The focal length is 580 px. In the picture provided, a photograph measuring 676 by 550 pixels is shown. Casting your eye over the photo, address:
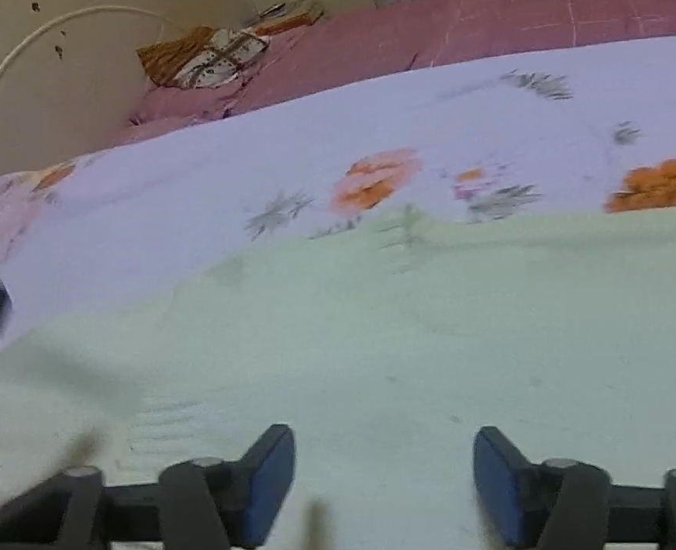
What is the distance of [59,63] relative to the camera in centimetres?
145.8

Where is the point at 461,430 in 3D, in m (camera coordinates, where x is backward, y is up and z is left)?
(-0.183, -0.052, -0.041)

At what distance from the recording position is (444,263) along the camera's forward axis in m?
0.256

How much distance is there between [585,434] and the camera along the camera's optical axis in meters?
0.161

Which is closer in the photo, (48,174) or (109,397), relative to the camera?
(109,397)

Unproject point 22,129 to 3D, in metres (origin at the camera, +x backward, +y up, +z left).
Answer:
(-1.342, 0.392, 0.844)

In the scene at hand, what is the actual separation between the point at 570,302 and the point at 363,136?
0.225 metres

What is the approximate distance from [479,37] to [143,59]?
1.134 m

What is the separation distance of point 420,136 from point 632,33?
34.58 inches

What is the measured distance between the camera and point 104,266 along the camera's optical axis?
1.319ft

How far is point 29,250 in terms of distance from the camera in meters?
0.485

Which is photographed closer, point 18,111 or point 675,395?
point 675,395

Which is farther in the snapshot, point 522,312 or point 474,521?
point 522,312

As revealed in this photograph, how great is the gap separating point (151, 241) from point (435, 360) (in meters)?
0.260

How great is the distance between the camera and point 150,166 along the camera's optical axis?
512mm

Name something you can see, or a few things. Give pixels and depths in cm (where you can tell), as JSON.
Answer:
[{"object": "pale mint-green knitted sweater", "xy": [554, 350], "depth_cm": 19.3}, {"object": "lilac bedsheet", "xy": [554, 125], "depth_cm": 31.4}, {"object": "ribbed band", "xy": [182, 420]}, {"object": "curved cream headboard", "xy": [35, 40], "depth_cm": 138.1}]

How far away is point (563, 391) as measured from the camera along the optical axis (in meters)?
0.178

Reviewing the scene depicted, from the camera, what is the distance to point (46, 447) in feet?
0.924
